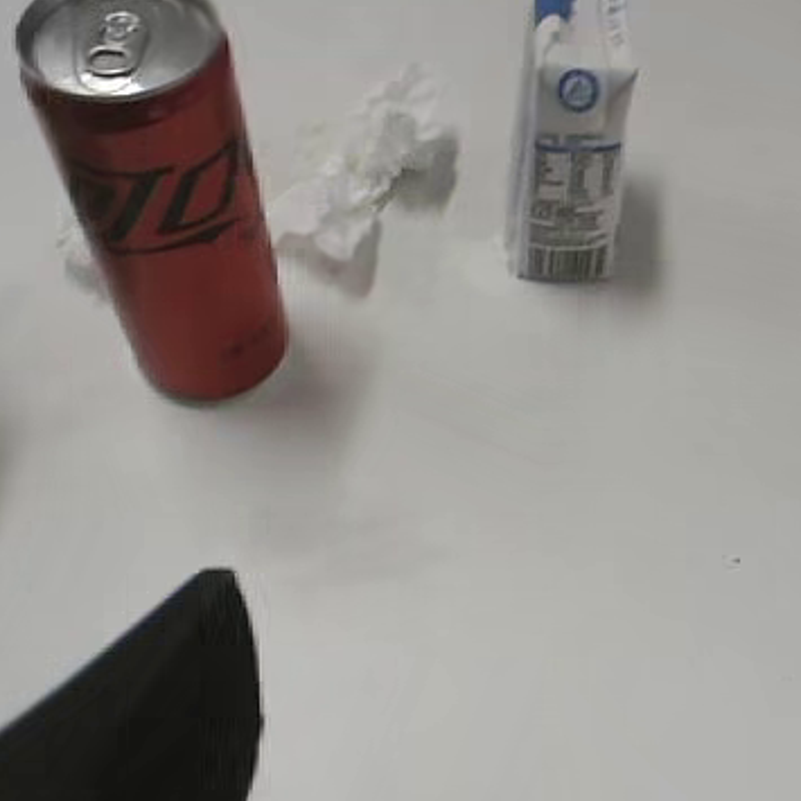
<question>From the camera, how far is the can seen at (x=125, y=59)?</question>
<answer>Estimated at 0.292m.</answer>
<question>Would a move to the left bring the gripper in line with the can? Write 1 for yes and 0 for no.</question>
<answer>1</answer>
